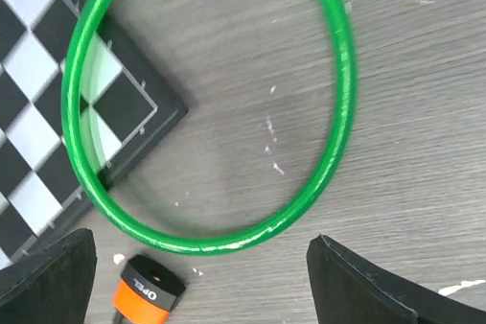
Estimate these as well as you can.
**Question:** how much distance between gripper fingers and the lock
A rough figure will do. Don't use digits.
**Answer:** Six inches

